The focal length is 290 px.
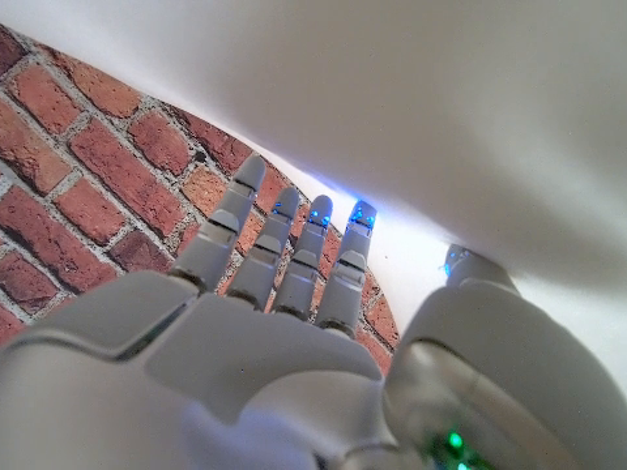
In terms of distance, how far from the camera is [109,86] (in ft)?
1.38

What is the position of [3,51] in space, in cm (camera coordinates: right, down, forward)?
(-41.3, -22.5, 39.3)

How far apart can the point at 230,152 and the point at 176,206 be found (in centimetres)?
11.3

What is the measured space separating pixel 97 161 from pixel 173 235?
0.14m

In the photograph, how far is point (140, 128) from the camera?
428 millimetres

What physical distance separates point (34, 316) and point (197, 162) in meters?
0.31

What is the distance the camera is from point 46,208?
1.348 feet

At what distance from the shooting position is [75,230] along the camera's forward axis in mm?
420

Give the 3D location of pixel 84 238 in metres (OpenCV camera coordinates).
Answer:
(-0.335, 0.005, 0.423)

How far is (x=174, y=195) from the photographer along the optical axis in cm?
44.4

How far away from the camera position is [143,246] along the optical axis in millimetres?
436

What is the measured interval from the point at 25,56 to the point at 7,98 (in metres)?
0.06

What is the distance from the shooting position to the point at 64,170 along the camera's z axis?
1.353 ft

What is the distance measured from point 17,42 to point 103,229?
248 millimetres

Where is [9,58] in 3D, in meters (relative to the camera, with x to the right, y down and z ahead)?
(-0.406, -0.218, 0.395)

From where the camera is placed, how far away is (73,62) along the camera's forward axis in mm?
408

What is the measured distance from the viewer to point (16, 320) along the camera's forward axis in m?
0.41
